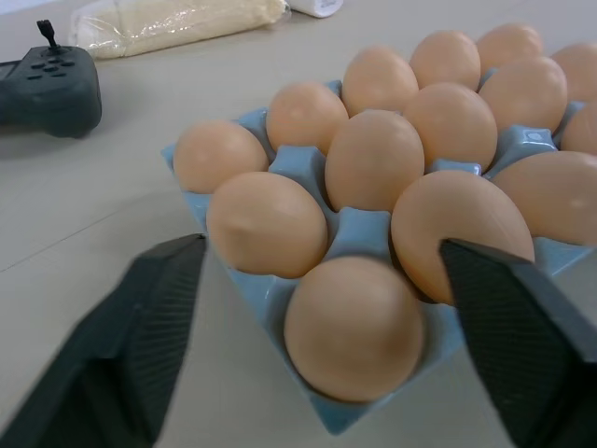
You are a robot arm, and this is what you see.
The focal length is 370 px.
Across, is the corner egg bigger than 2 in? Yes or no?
no

